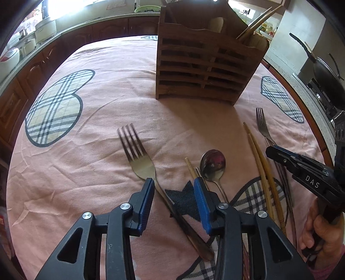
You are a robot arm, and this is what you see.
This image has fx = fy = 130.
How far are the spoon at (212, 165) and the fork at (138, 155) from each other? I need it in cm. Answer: 8.6
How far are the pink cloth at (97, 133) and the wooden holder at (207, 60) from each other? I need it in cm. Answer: 17.7
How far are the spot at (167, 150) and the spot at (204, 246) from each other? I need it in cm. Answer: 12.2
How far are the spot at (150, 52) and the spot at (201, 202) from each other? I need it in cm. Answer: 36.0
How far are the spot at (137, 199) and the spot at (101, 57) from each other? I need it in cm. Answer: 37.0
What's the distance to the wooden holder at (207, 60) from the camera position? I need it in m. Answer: 0.151
